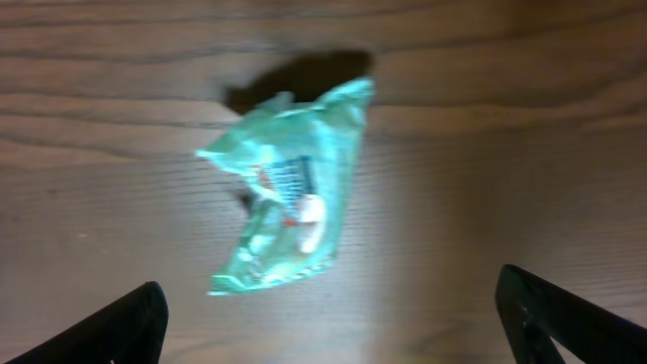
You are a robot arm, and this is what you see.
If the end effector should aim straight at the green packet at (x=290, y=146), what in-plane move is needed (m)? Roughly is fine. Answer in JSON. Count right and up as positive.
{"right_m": -0.01, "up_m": 0.03}
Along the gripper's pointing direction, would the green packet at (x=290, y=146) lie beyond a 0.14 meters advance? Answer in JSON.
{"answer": false}
